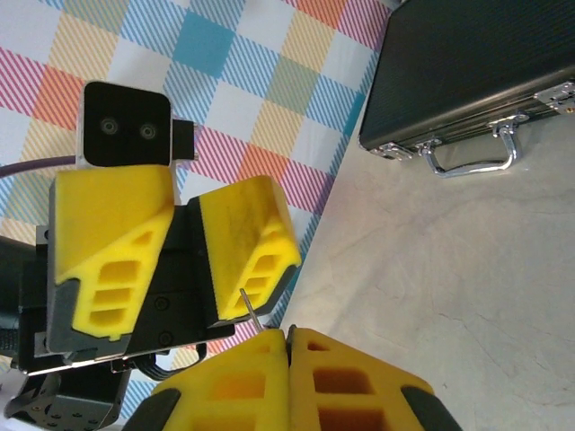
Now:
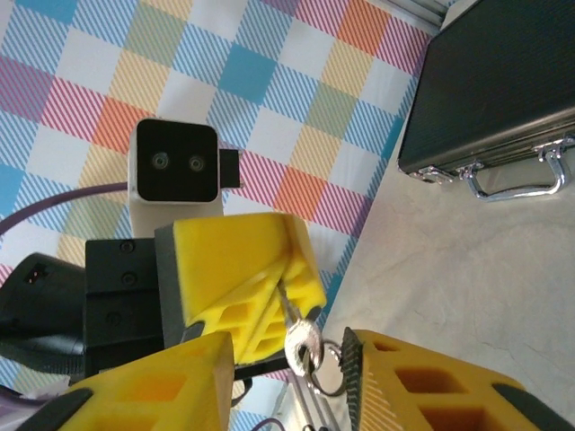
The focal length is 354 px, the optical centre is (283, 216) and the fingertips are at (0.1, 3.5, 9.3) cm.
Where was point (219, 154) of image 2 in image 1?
[172, 124]
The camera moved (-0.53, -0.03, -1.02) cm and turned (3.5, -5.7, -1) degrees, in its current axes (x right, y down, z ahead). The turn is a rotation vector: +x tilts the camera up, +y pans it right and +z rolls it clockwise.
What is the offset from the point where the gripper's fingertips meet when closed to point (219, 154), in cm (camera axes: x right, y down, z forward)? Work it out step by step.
In image 1: (172, 124)
Lens distortion: small
With the camera's turn undone = (172, 124) rotated by (-3.5, 5.7, 1) degrees = (212, 147)
Disparity in x = 212 − 219 = -7 px, too small to triangulate
Depth by eye ≈ 19.0 cm
Right of the camera = (x − centre x) × depth ÷ focal length = (219 − 283) × 19.0 ÷ 354 = -3.4 cm
Down from the camera = (y − centre y) × depth ÷ focal length = (154 − 216) × 19.0 ÷ 354 = -3.3 cm
Offset = (right, down, depth) − fingertips = (-3.4, -3.3, 19.0) − (0.1, 3.5, 9.3) = (-3.5, -6.8, 9.7) cm
Would closing now pinch that exact spot? no
